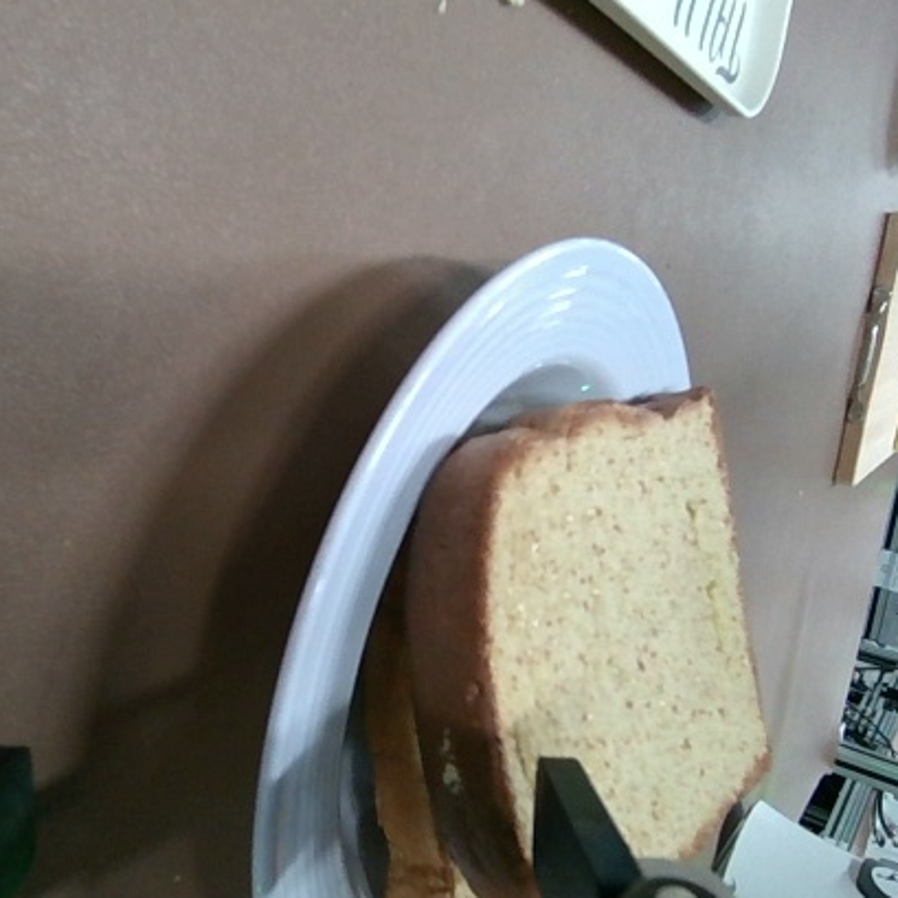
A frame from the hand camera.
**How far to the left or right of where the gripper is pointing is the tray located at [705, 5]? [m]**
Looks like 0.144 m right.

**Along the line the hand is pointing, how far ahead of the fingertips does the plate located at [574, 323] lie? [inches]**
The plate located at [574, 323]: 2.1 in.

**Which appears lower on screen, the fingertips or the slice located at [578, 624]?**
The fingertips are lower in the image.

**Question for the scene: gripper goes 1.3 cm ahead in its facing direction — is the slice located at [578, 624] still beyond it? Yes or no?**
Yes.

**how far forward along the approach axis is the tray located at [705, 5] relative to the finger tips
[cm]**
About 16.4 cm, forward only.

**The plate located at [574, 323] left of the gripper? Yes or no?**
No.

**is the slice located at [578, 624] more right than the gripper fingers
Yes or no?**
Yes.

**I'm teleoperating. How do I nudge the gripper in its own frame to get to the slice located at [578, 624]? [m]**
Move 0.063 m right, 0.028 m up and 0.026 m forward.

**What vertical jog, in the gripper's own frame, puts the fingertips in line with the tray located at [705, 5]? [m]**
The gripper's vertical error to the tray located at [705, 5], expressed in its own frame, is 0.222 m up.

